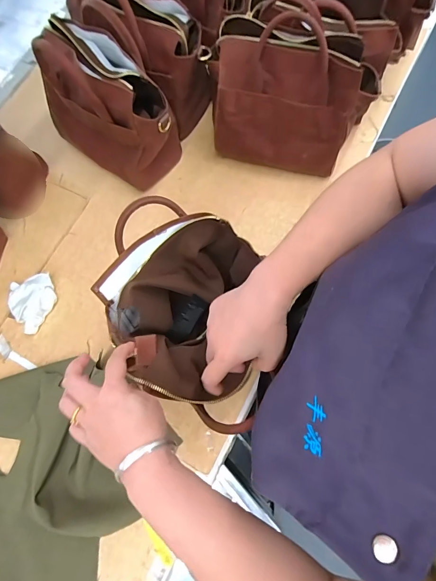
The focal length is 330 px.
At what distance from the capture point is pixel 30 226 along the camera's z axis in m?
0.638

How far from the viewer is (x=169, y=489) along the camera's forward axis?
10.69 inches

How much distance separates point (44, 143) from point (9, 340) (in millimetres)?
416

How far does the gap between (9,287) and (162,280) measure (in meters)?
0.354

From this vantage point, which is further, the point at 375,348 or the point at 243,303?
the point at 243,303

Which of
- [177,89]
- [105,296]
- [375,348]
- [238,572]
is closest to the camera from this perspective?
[375,348]

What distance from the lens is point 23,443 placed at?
52.0cm

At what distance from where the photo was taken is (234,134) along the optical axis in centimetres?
60.4

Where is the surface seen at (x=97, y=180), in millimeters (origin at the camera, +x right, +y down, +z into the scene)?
(-243, -223, 666)

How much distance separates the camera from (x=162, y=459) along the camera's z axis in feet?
0.944

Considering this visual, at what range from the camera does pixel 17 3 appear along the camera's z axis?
33.20 inches

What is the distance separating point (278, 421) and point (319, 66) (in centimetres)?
52.3

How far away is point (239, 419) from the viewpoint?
494 mm

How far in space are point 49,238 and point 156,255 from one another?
29.3 cm

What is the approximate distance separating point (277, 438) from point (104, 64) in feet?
2.059

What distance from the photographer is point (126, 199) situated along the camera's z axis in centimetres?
65.2

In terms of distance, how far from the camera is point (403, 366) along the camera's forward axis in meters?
0.175

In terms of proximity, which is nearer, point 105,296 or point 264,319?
point 264,319

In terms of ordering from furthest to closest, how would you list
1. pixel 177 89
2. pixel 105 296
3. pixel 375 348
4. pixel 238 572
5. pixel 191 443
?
pixel 177 89 > pixel 191 443 > pixel 105 296 > pixel 238 572 > pixel 375 348

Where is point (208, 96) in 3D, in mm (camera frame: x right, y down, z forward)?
(-20, -403, 686)

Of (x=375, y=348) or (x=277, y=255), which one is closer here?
(x=375, y=348)

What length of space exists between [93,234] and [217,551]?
0.540 meters

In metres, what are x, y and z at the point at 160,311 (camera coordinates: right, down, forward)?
(-0.075, 0.027, 0.428)
